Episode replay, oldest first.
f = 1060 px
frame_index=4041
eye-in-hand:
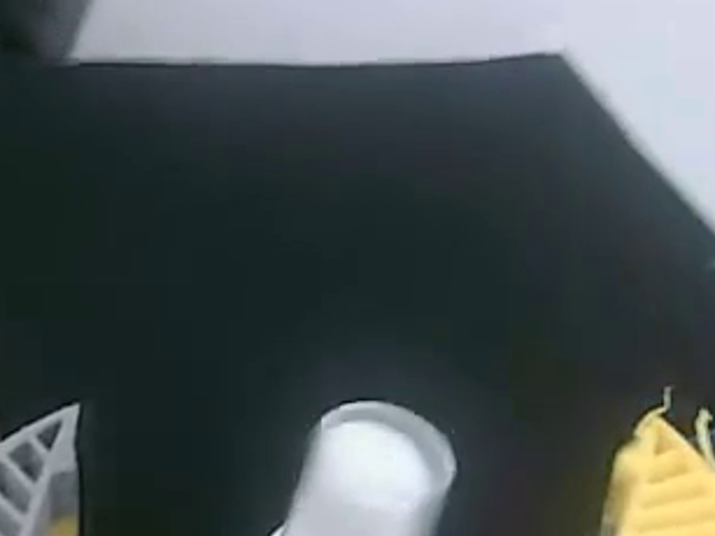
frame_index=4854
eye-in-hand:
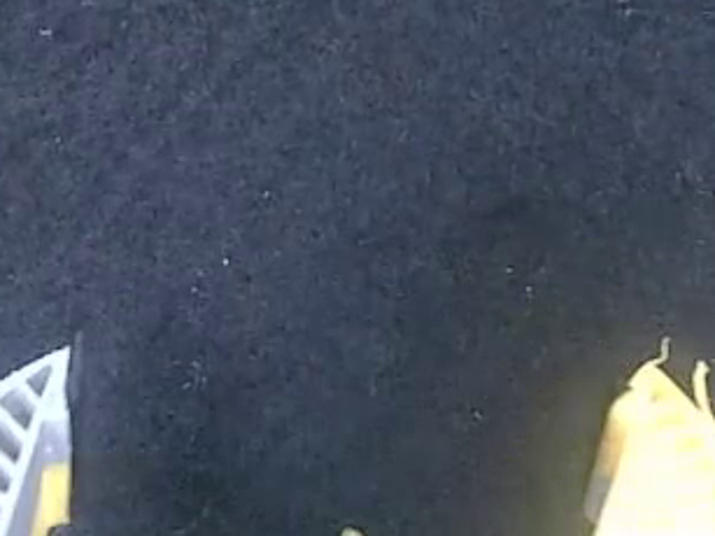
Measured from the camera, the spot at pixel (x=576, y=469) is 7.3 in away.
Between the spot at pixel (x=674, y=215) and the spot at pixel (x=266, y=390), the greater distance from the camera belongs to the spot at pixel (x=674, y=215).
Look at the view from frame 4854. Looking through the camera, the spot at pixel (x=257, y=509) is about 6.5 in away.
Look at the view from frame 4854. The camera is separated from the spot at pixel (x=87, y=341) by 6.2 in.
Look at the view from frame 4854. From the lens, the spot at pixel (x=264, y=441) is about 6.5 in away.
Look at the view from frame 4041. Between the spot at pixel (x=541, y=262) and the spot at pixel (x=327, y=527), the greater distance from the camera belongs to the spot at pixel (x=541, y=262).
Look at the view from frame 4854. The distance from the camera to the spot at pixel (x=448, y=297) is 7.1 in.
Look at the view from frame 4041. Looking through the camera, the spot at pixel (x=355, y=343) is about 18.9 in away.
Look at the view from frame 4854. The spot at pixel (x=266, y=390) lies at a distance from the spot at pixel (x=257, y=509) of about 0.7 in.
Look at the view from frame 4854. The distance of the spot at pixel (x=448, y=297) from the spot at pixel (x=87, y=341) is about 2.4 in.
